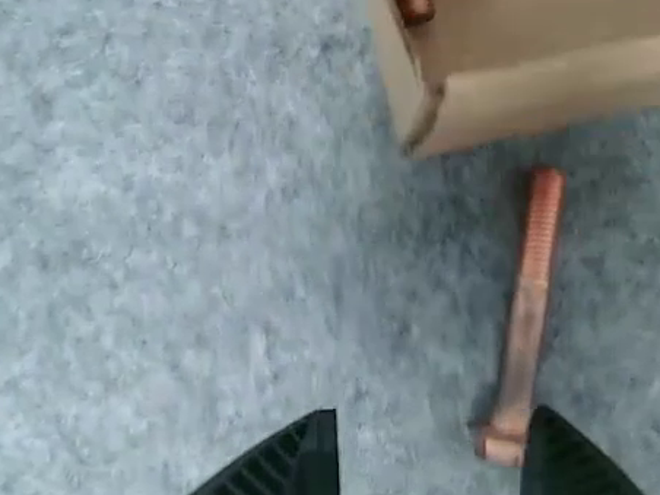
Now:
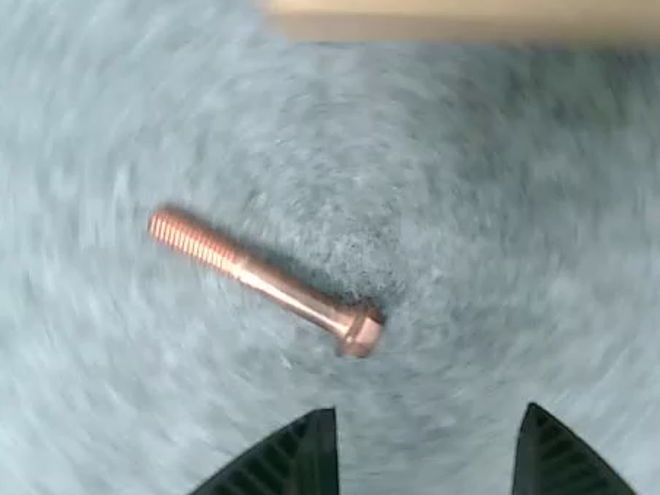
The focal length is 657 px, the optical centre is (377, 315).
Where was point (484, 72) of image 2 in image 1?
[634, 144]
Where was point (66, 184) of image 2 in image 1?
[198, 357]
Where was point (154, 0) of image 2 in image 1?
[268, 146]
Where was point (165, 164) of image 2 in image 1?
[301, 313]
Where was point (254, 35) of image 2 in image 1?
[378, 159]
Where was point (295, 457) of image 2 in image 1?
on the gripper
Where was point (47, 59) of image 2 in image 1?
[164, 228]
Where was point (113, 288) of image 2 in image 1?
hidden
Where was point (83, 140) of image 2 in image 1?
[211, 306]
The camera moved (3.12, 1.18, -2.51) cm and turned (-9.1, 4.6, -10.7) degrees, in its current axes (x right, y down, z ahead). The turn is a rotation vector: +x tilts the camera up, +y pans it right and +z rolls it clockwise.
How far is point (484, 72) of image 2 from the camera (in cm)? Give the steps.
Same point in image 1: (634, 144)
Lens distortion: small
Corrected for the turn = (634, 144) rotated by (9.1, -4.6, 10.7) degrees = (623, 83)
Parallax in x = 623 - 484 = 139 px
Pixels from centre = 623 - 377 = 246 px
Depth = (focal length * move right - pixels from centre * move ahead) / parallax = (657 * 3.12 - 246 * (-2.51)) / 139 = (2049.84 - (-617.46)) / 139 = 2667.3 / 139 = 19.2 cm
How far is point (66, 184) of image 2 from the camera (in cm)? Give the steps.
Same point in image 1: (198, 357)
Lens distortion: small
Corrected for the turn = (198, 357) rotated by (9.1, -4.6, 10.7) degrees = (144, 212)
Parallax in x = 144 - 66 = 78 px
Pixels from centre = 144 - 377 = -233 px
Depth = (focal length * move right - pixels from centre * move ahead) / parallax = (657 * 3.12 - (-233) * (-2.51)) / 78 = (2049.84 - 584.83) / 78 = 1465.01 / 78 = 18.8 cm
